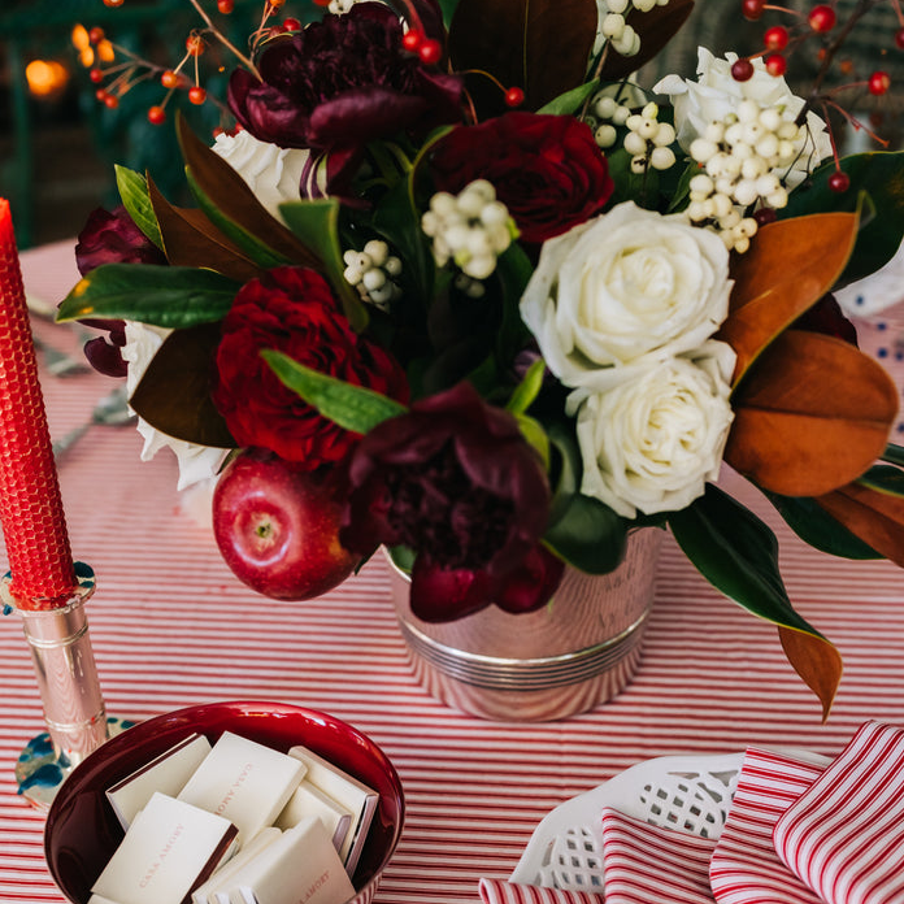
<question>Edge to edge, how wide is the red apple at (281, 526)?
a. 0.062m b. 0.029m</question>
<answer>a</answer>
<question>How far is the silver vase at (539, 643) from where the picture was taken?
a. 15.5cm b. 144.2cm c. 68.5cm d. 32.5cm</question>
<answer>c</answer>
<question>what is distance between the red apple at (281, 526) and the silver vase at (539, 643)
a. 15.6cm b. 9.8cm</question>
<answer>a</answer>
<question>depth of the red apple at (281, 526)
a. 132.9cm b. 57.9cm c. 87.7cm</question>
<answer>b</answer>
